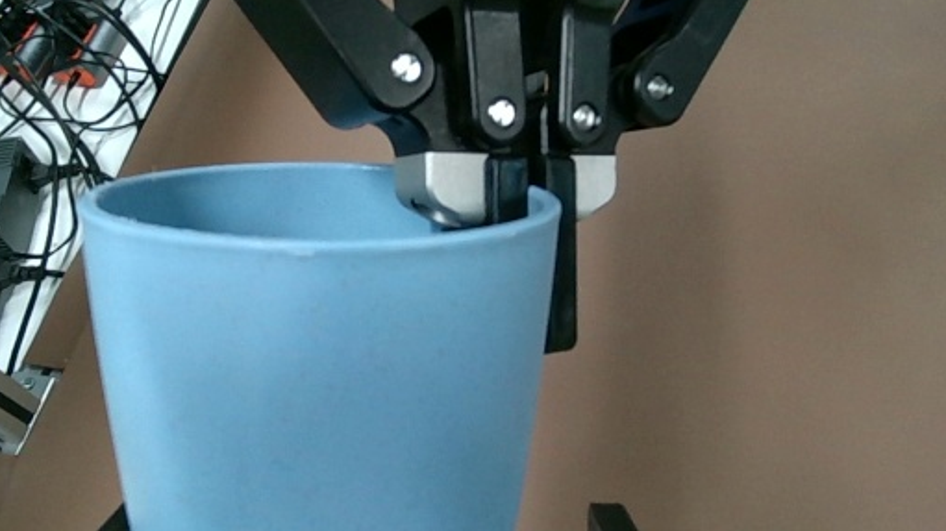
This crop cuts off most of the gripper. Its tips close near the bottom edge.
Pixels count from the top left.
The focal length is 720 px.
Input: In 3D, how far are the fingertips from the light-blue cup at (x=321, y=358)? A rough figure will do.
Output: 8 centimeters
